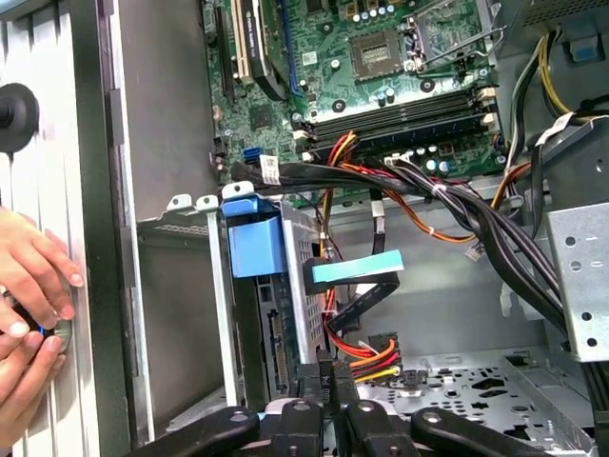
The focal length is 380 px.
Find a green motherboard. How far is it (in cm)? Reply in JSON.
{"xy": [343, 64], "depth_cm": 33.0}
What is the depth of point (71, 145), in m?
0.42
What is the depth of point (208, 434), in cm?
9.1
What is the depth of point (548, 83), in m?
0.27
